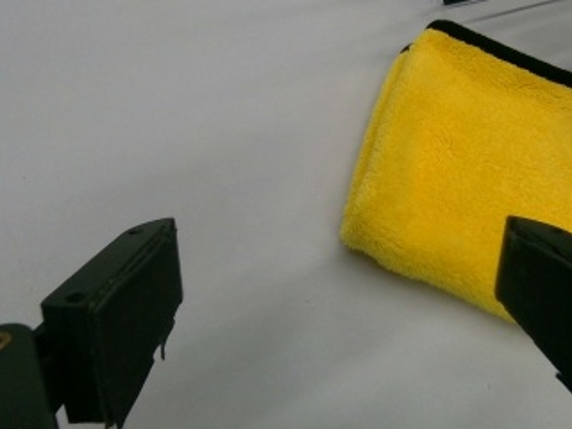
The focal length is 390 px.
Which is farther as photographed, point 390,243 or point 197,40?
point 197,40

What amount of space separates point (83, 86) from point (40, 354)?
17.7 cm

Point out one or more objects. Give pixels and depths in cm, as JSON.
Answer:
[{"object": "cloth", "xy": [526, 168], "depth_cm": 18.7}]

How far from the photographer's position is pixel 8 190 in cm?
16.6

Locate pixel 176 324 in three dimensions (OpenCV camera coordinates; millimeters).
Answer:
(-39, 39, 140)

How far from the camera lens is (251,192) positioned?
17.6 cm

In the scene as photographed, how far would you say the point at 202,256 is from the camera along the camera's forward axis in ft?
0.51

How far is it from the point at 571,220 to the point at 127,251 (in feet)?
0.62

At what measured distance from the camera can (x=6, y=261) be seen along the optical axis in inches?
5.83

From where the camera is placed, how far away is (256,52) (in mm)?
233

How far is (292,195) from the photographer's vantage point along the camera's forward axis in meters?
0.18

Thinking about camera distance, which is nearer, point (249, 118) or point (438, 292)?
point (438, 292)

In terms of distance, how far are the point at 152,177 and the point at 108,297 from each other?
0.12m

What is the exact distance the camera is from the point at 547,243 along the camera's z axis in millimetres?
78

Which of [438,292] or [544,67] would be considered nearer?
[438,292]

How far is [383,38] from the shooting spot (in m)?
0.25

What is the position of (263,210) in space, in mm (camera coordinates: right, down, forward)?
(-10, -2, 171)

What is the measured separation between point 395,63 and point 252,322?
0.18 metres
